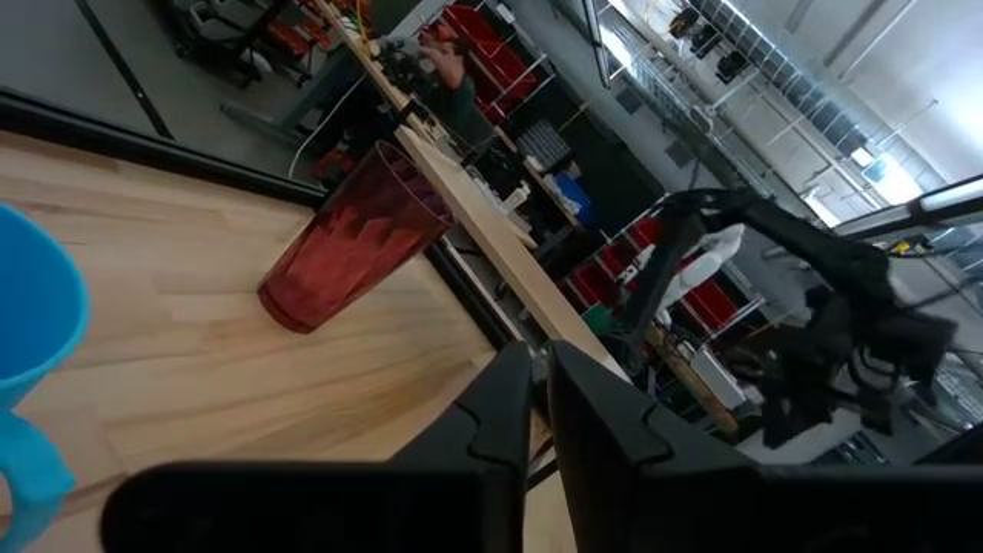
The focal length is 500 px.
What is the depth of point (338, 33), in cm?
272.7
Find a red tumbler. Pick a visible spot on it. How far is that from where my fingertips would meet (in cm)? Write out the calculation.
Where the fingertips would meet: at (540, 368), depth ≈ 11.0 cm
Red tumbler: at (384, 217), depth ≈ 37.5 cm
Forward = object depth − fingertip depth = 37.5 − 11.0 = 26.5 cm
Right of the fingertips ≈ -9.3 cm
Down from the fingertips ≈ -6.7 cm
Straight-line distance = √(forward² + right² + down²) = √(26.5² + (-9.3)² + (-6.7)²) = 28.9 cm
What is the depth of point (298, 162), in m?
3.236
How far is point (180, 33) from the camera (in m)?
3.043
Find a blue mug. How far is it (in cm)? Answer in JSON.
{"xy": [42, 289], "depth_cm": 17.6}
